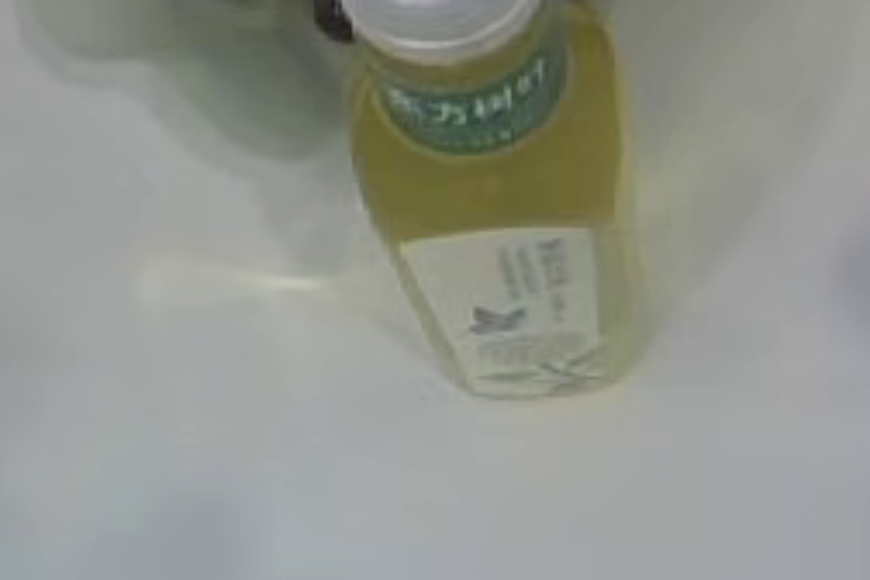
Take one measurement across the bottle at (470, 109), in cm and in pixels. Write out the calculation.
Real size ≈ 5.8 cm
Opposite edges: (352, 126), (619, 89)
Apparent size = √((619 - 352)² + (126 - 89)²) = 270 px
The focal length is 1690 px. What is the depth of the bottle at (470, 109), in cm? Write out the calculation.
Depth = focal length · real size / apparent size = 1690 · 5.8 / 270 = 36.3 cm
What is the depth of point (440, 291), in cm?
40.3
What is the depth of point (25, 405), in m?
0.506
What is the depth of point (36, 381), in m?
0.508
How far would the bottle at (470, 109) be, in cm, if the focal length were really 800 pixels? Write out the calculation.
Depth = focal length · real size / apparent size = 800 · 5.8 / 270 = 17.2 cm
